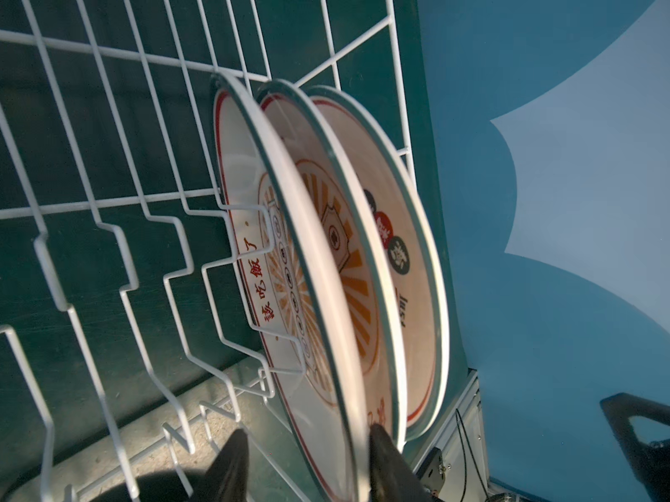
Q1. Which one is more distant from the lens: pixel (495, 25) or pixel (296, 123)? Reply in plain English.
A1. Pixel (495, 25), I'd say.

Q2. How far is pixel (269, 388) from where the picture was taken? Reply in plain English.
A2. Its depth is about 23.4 cm.

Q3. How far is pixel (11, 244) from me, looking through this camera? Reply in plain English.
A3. Somewhere near 13.5 cm.

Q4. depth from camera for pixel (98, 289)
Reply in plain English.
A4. It's 16.1 cm away.

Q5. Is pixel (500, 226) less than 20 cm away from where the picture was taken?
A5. no

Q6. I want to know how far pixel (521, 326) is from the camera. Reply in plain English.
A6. Around 56.5 cm.

